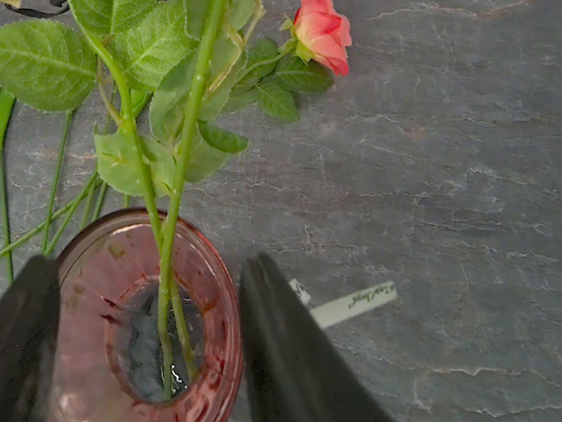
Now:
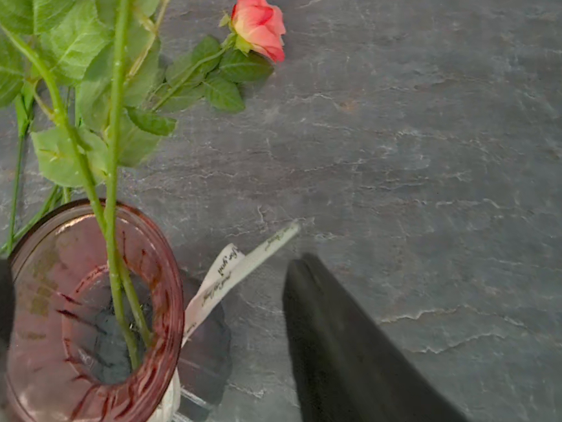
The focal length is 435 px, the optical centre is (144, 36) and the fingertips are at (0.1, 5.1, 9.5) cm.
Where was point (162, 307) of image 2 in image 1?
[216, 336]
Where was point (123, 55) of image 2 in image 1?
[206, 69]
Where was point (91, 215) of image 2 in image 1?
[146, 225]
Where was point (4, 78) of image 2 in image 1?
[76, 78]
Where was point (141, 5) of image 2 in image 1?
[232, 17]
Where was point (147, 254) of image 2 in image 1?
[201, 274]
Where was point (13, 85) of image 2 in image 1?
[85, 85]
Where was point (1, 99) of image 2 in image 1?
[71, 99]
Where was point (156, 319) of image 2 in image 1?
[203, 342]
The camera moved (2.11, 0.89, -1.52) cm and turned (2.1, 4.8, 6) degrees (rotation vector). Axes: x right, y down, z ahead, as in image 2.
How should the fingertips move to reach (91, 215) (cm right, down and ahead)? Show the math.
Match in image 1: (146, 225)
Lens distortion: small
Corrected for the turn = (146, 225) rotated by (-2.1, -4.8, -6) degrees = (130, 245)
Disparity in x = 130 - 91 = 39 px
Pixels from centre = 130 - 144 = -14 px
Depth = (focal length * move right - pixels from centre * move ahead) / disparity = (435 * 2.11 - (-14) * (-1.52)) / 39 = (917.85 - 21.28) / 39 = 896.57 / 39 = 23.0 cm
Right of the camera ≈ -2.8 cm
Down from the camera ≈ 8.8 cm
From the fingertips = (right, down, depth) - fingertips = (-2.8, 8.8, 23.0) - (0.1, 5.1, 9.5) = (-2.9, 3.7, 13.5) cm
Would the fingertips close on that exact spot? no
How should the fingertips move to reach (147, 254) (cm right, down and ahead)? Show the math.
Match in image 1: (201, 274)
Lens distortion: small
Corrected for the turn = (201, 274) rotated by (-2.1, -4.8, -6) degrees = (191, 287)
Disparity in x = 191 - 147 = 44 px
Pixels from centre = 191 - 144 = 47 px
Depth = (focal length * move right - pixels from centre * move ahead) / disparity = (435 * 2.11 - 47 * (-1.52)) / 44 = (917.85 - (-71.44)) / 44 = 989.29 / 44 = 22.5 cm
Right of the camera ≈ 0.1 cm
Down from the camera ≈ 10.5 cm
From the fingertips = (right, down, depth) - fingertips = (0.1, 10.5, 22.5) - (0.1, 5.1, 9.5) = (0.0, 5.4, 13.0) cm
Would the fingertips close on that exact spot? no
